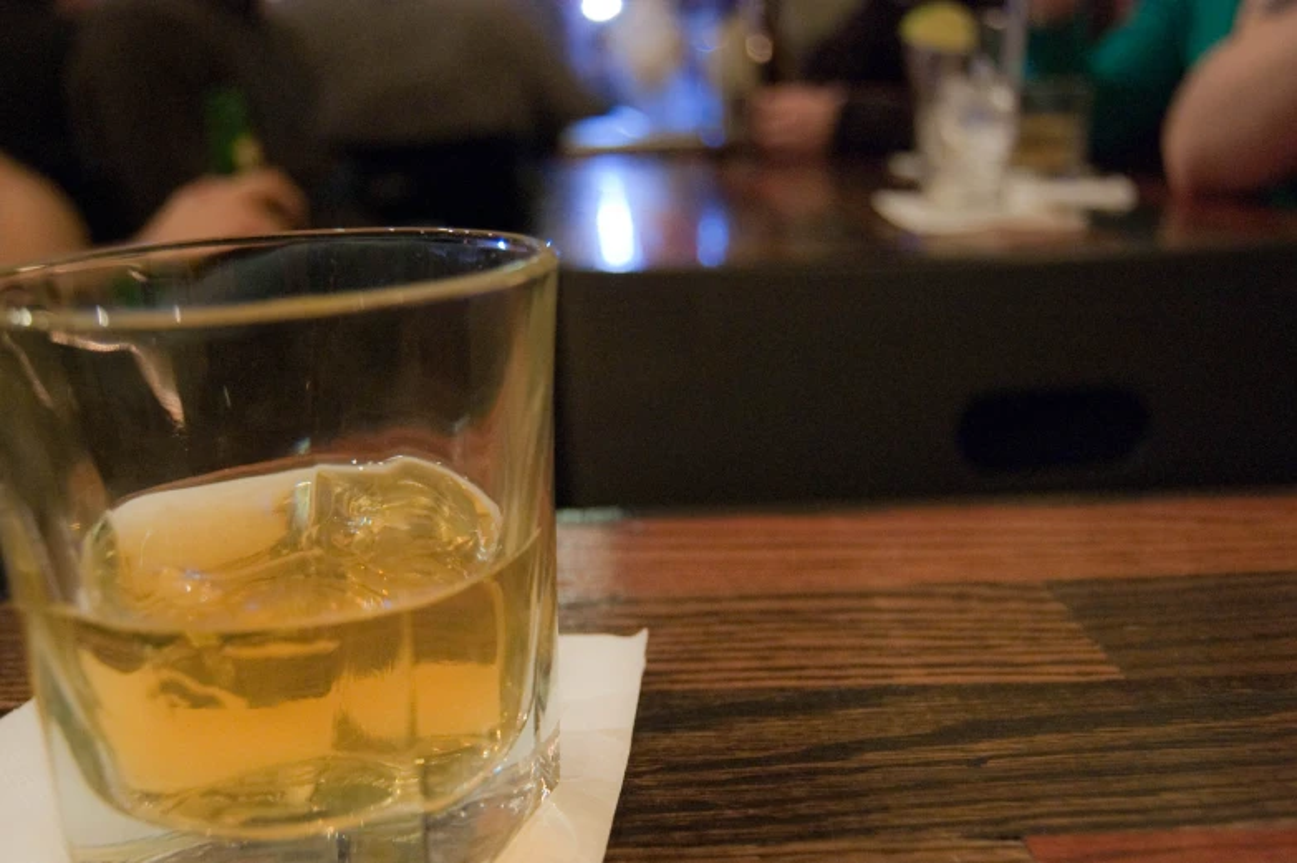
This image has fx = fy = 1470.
1. Tell me how wide the drinking glass at (1054, 126) is.
0.09 meters
2. The bottle in background at (231, 133) and the drinking glass at (1054, 126): distance?
0.74 meters
